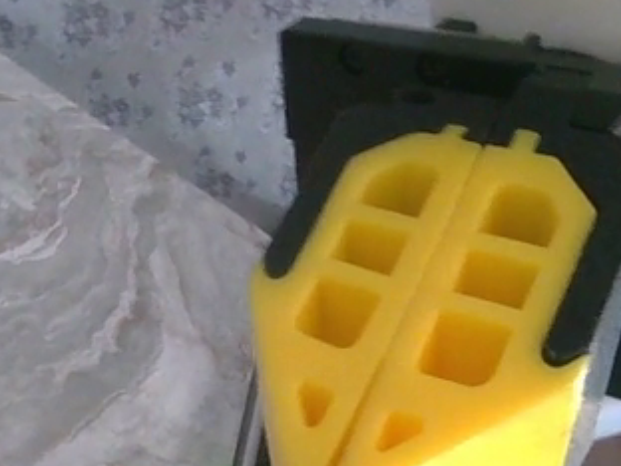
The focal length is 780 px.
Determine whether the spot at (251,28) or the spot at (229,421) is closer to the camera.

The spot at (229,421) sits closer.

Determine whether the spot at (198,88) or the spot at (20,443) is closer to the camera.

The spot at (20,443) sits closer.

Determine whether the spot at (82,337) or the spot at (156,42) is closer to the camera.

The spot at (82,337) sits closer.

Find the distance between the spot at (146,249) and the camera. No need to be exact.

I'd say 59 cm.

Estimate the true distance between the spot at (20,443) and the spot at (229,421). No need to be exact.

Best guess: 16 cm.

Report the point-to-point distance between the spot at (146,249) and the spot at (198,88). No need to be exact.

16 cm

